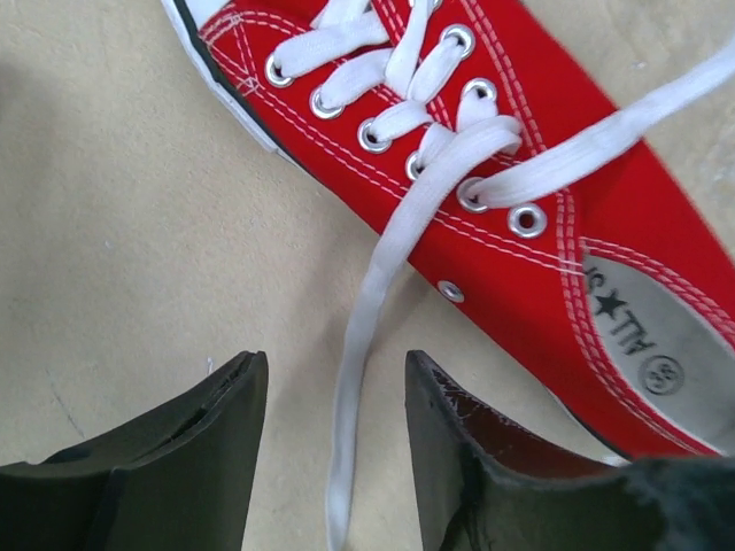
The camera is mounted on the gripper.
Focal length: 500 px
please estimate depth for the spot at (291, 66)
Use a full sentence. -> The distance between the lens and the spot at (291, 66) is 0.133 m.
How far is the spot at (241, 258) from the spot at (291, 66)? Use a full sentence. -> The real-world distance between the spot at (241, 258) and the spot at (291, 66) is approximately 0.075 m.
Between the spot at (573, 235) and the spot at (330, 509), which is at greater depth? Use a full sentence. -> When the spot at (573, 235) and the spot at (330, 509) are compared by camera distance, the farther is the spot at (330, 509).
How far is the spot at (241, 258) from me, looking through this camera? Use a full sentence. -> The photo places the spot at (241, 258) at a depth of 0.182 m.
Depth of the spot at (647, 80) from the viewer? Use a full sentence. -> From the viewpoint of this photo, the spot at (647, 80) is 0.178 m away.
